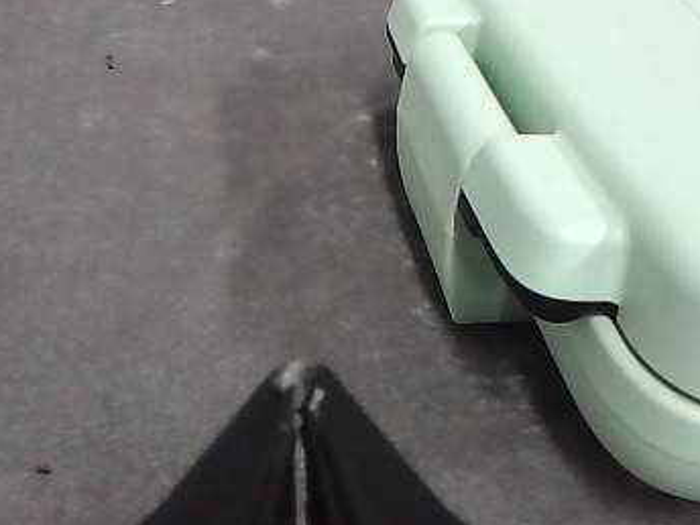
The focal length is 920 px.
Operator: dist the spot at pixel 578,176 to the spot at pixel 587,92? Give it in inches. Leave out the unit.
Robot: 1.4
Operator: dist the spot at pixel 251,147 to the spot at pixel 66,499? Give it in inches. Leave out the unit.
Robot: 7.3
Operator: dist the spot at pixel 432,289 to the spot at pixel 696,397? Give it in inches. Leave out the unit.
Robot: 4.5
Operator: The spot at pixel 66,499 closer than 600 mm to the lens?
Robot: Yes
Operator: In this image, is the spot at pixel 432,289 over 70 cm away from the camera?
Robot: No
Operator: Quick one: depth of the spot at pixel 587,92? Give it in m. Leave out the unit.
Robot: 0.275
